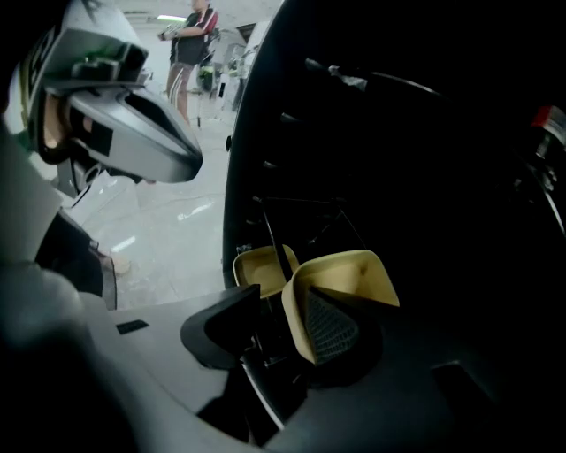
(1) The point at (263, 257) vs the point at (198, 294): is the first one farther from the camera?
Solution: no
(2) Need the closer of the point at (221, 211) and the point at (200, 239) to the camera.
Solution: the point at (200, 239)
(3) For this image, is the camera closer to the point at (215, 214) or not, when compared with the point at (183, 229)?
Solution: no
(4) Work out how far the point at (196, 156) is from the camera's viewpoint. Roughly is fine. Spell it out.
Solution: seventy-seven millimetres
